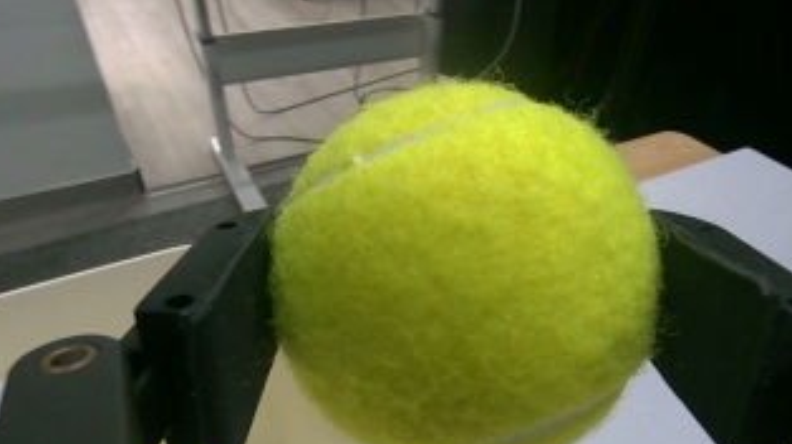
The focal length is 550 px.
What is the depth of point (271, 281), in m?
0.101
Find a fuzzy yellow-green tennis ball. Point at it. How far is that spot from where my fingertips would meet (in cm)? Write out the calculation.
Where the fingertips would meet: at (447, 271), depth ≈ 10.8 cm
Fuzzy yellow-green tennis ball: at (465, 248), depth ≈ 8.1 cm
Ahead = object depth - fingertip depth = 8.1 - 10.8 = -2.7 cm
Right of the fingertips ≈ 0.2 cm
Down from the fingertips ≈ -0.2 cm
Straight-line distance = √(ahead² + right² + down²) = √((-2.7)² + 0.2² + (-0.2)²) = 2.7 cm
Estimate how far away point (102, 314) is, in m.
0.215
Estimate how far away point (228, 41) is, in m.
1.572
